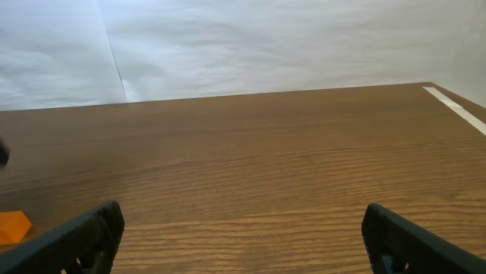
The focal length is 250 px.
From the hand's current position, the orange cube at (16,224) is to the left.
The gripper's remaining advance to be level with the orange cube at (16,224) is 9.8 centimetres.
